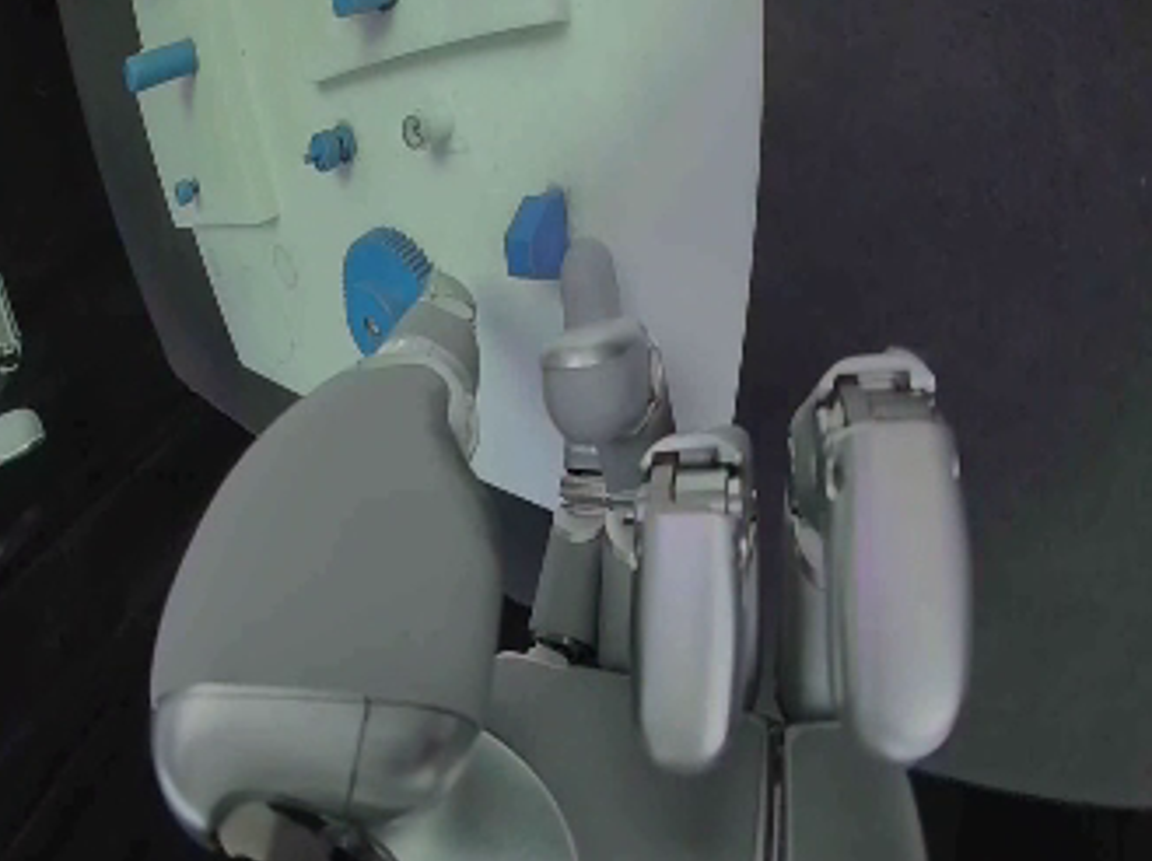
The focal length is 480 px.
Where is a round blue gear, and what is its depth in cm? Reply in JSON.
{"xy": [386, 271], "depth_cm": 19.2}
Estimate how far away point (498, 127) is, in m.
0.15
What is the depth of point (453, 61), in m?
0.15
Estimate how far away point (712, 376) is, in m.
0.15
